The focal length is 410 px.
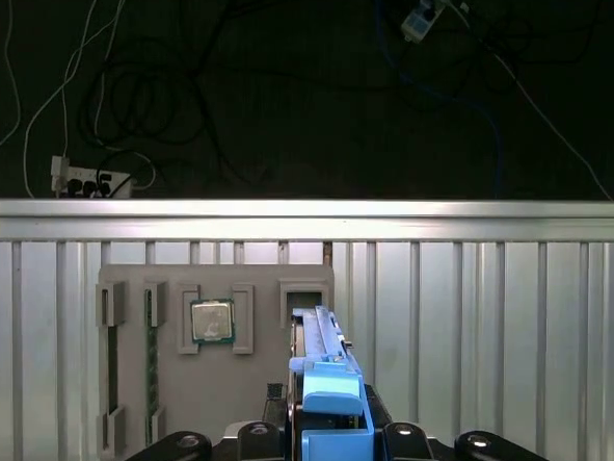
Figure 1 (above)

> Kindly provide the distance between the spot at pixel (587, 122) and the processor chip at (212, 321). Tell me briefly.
Approximately 134.4 cm.
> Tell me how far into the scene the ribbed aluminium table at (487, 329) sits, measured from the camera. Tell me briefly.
The ribbed aluminium table at (487, 329) sits about 37.7 cm away.
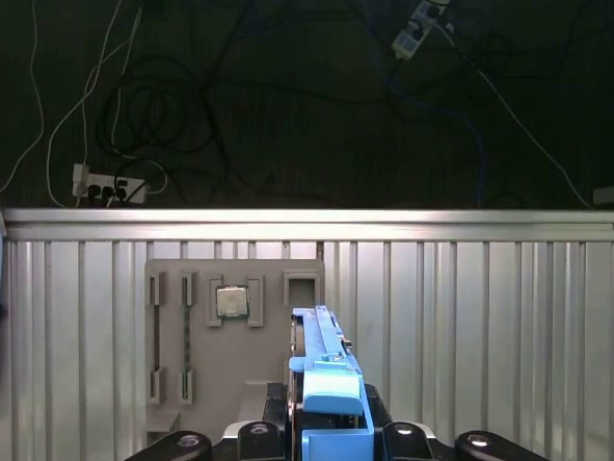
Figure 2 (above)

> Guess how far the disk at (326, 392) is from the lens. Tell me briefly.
Somewhere near 12.4 cm.
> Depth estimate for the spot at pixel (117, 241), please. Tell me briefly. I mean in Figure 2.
Approximately 47.7 cm.
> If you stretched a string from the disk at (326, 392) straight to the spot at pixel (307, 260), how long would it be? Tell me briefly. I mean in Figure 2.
My estimate is 35.4 cm.
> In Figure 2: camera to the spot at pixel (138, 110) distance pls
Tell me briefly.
The camera is 130.4 cm from the spot at pixel (138, 110).
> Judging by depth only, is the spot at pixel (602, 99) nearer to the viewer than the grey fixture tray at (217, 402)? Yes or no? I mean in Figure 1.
no
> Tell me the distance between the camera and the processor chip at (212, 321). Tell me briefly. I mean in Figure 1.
Maybe 34.6 cm.
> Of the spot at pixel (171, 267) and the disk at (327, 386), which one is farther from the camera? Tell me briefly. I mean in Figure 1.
The spot at pixel (171, 267) is more distant.
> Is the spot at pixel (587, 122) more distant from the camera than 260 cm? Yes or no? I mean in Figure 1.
no
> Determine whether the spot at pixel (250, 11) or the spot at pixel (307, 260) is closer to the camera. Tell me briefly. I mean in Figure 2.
the spot at pixel (307, 260)
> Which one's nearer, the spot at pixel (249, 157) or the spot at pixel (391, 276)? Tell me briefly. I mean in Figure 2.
The spot at pixel (391, 276) is nearer the lens.
